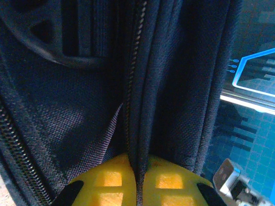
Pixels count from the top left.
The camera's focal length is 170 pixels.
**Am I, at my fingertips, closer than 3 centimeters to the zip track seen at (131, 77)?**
no

